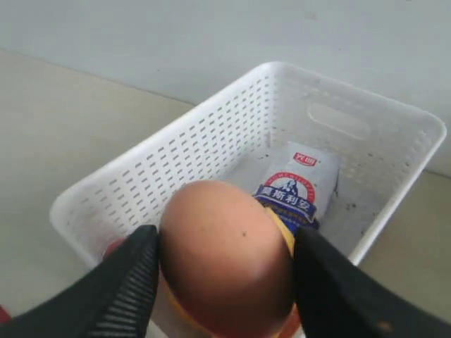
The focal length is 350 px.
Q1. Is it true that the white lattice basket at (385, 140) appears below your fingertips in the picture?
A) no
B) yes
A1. A)

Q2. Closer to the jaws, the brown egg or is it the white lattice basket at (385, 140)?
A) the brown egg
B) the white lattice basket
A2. A)

